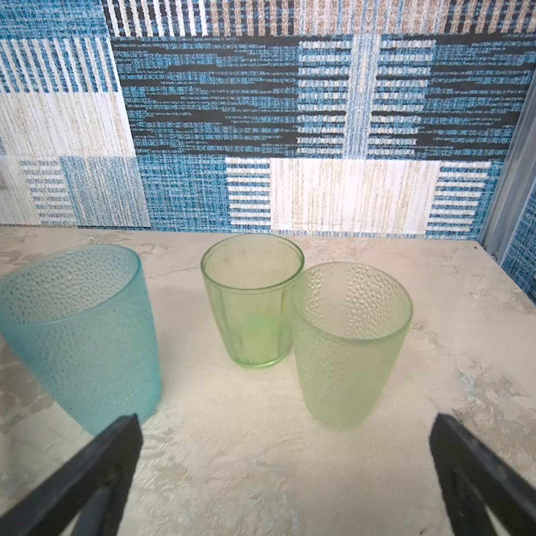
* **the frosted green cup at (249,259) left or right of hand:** Left.
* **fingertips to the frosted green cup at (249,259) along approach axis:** 196 mm.
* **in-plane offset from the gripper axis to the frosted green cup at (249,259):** Left: 30 mm / down: 37 mm.
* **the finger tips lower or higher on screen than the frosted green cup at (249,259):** Lower.
